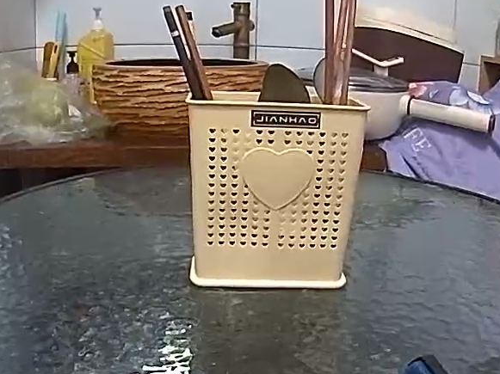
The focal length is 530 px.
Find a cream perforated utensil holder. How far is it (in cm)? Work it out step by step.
Location: (268, 193)
Edge pixels: (192, 189), (356, 191)
Size in the image = √((356 - 192)² + (191 - 189)²) = 164 px
Actual size ≈ 13.1 cm
Distance = focal length × actual size / size in the image = 530 × 13.1 / 164 = 42.3 cm
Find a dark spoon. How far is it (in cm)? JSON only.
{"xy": [282, 81], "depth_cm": 42.0}
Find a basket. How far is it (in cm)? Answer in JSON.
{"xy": [145, 92], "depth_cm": 98.1}
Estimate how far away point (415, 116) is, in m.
0.98
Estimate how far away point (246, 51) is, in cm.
127.4
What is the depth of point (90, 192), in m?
0.69
